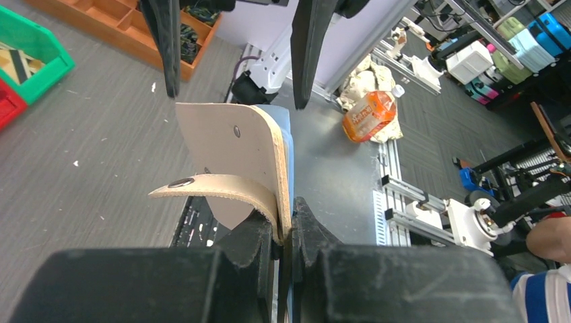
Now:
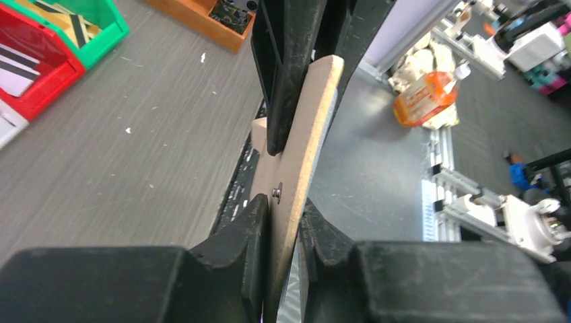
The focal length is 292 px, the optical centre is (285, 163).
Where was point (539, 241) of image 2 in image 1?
[480, 239]
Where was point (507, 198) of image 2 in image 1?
[450, 202]
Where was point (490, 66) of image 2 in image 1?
[429, 82]
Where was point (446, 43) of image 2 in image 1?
[388, 63]
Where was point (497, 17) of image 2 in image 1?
[428, 40]
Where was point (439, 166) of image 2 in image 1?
[387, 177]
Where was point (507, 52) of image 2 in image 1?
[440, 70]
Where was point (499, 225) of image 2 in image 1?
[445, 227]
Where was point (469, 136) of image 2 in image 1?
[421, 145]
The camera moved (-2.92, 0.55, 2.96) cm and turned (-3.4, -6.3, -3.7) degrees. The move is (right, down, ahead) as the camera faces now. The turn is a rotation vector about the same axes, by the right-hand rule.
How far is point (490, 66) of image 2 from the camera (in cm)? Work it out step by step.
In image 1: (429, 82)
Lens distortion: small
Corrected for the turn = (429, 82) rotated by (3.4, 6.3, 3.7) degrees = (481, 68)
Parallax in x = 481 - 490 = -9 px, too small to triangulate
Depth by eye ≈ 123.5 cm
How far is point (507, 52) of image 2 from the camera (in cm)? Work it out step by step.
In image 1: (440, 70)
Lens distortion: small
Corrected for the turn = (440, 70) rotated by (3.4, 6.3, 3.7) degrees = (495, 55)
Parallax in x = 495 - 507 = -12 px
Pixels from centre = 495 - 285 = 210 px
Depth = (focal length × move right - pixels from centre × move ahead) / parallax = (292 × (-2.92) - 210 × 2.96) / (-12) = (-852.64 - 621.6) / (-12) = -1474.24 / (-12) = 122.9 cm
